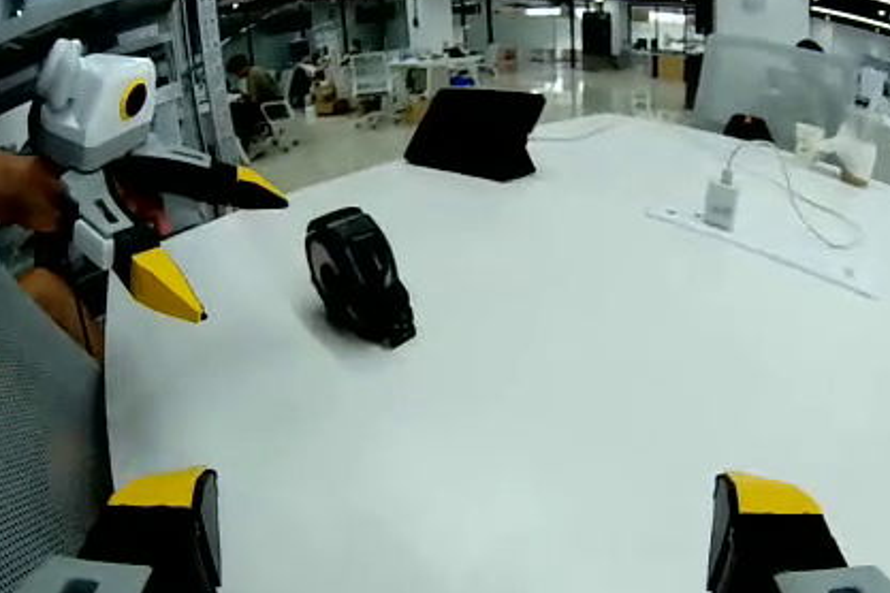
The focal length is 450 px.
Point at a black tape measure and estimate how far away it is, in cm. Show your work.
Pixel: (355, 271)
Edges: (333, 214), (380, 342)
Span in the image = √((380 − 333)² + (342 − 214)²) = 136 px
Actual span ≈ 10.1 cm
Distance from the camera = focal length × actual span ÷ span in the image = 450 × 10.1 ÷ 136 = 33.4 cm
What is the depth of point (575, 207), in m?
0.539
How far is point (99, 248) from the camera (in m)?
0.196
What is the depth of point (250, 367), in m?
0.304
